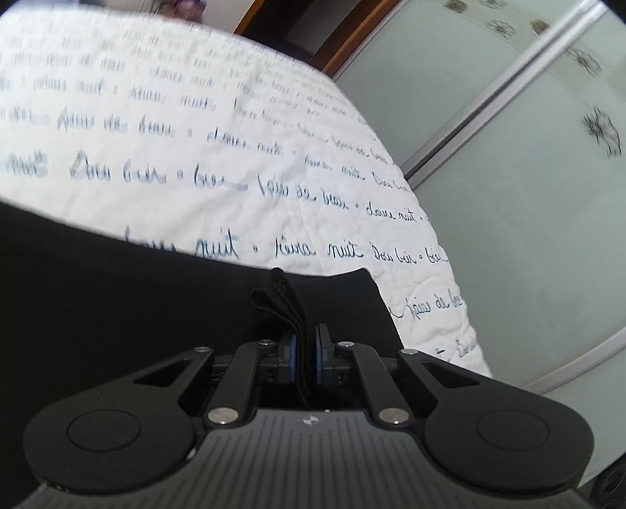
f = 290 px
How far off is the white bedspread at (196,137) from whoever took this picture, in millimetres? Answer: 249 millimetres.
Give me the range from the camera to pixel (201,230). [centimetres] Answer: Depth: 20.0 centimetres.
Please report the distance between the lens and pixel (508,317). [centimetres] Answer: It's 59.5 centimetres away.
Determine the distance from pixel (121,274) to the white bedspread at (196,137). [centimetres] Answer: Close to 16.9 centimetres.
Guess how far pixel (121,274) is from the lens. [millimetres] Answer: Maybe 140 millimetres.
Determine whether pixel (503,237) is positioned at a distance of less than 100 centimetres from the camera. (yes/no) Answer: Yes.
